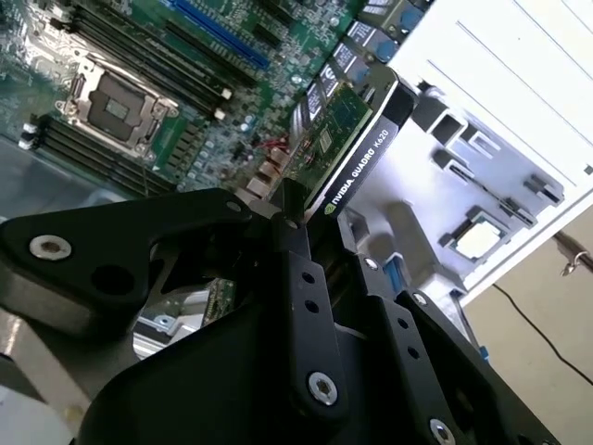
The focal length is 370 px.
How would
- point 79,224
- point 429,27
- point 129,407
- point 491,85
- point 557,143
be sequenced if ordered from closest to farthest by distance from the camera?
1. point 129,407
2. point 79,224
3. point 429,27
4. point 491,85
5. point 557,143

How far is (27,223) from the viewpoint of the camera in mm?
67

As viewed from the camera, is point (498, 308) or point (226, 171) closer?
point (226, 171)

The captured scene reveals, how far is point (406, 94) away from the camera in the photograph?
120 mm

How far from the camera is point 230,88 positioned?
0.343m

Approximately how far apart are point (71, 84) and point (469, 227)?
1.477ft

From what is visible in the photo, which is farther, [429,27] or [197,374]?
[429,27]

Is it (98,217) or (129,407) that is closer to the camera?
(129,407)

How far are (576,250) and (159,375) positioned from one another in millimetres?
717

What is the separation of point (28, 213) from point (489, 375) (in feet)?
1.209

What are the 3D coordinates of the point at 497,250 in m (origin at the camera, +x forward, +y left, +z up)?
(0.476, -0.264, -0.038)

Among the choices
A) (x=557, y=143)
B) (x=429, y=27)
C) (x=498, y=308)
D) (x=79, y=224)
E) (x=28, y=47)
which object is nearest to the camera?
(x=79, y=224)

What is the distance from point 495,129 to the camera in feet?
1.283

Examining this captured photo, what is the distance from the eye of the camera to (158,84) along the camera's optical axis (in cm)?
34.0

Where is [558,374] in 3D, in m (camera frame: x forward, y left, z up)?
(1.955, -1.416, -0.821)

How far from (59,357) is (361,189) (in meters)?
0.386

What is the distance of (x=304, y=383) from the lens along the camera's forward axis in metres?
0.061

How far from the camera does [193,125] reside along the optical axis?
0.357 meters

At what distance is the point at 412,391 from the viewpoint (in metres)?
0.070

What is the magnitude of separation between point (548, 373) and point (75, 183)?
2389mm

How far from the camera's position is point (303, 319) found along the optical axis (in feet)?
0.249

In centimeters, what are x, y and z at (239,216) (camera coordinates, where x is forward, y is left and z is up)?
(10.3, 1.6, 0.1)

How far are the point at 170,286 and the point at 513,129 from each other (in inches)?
16.39
